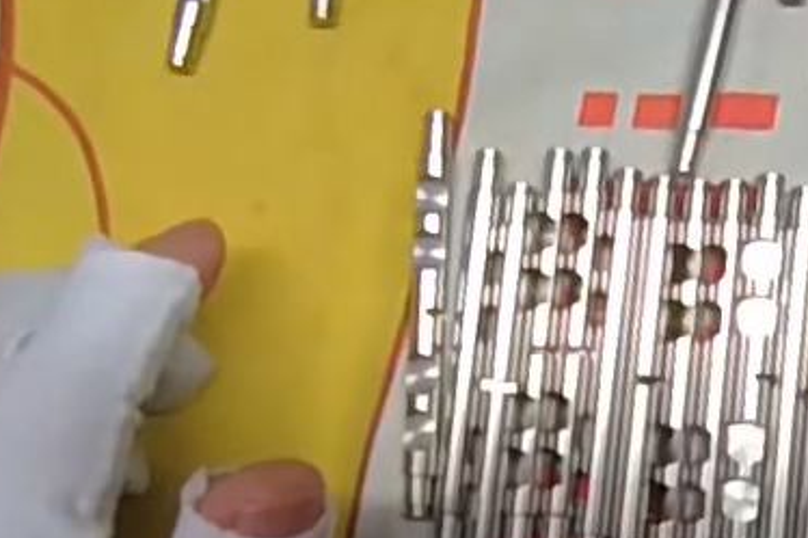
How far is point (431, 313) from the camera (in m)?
0.203
